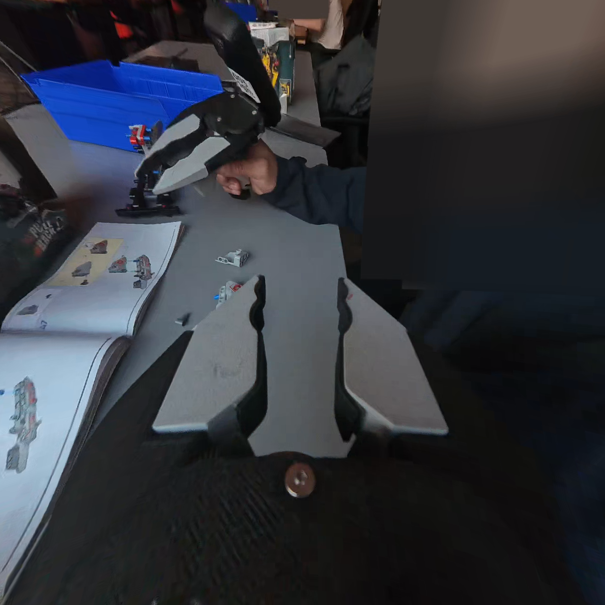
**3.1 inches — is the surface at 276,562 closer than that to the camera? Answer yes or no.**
Yes.

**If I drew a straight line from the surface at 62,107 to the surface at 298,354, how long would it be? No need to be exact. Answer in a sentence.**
A straight line from the surface at 62,107 to the surface at 298,354 would be 26 inches long.

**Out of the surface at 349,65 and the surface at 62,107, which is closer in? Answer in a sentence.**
Measured from the camera, the closer of the surface at 349,65 and the surface at 62,107 is the surface at 62,107.

